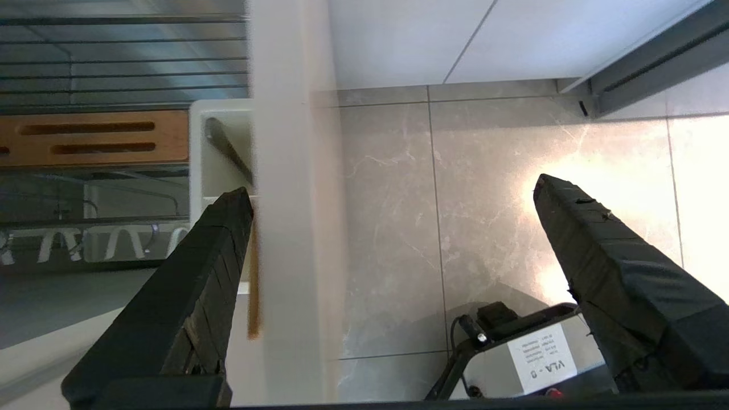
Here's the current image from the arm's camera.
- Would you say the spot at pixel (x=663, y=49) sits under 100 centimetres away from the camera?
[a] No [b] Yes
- b
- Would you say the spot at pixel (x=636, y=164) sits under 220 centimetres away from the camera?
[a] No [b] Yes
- b
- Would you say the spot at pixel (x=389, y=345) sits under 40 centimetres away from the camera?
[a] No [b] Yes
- a
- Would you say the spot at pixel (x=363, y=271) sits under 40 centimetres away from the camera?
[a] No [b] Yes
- a
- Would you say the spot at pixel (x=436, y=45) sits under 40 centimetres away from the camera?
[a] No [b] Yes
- a
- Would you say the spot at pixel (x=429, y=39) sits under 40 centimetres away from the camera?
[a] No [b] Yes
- a
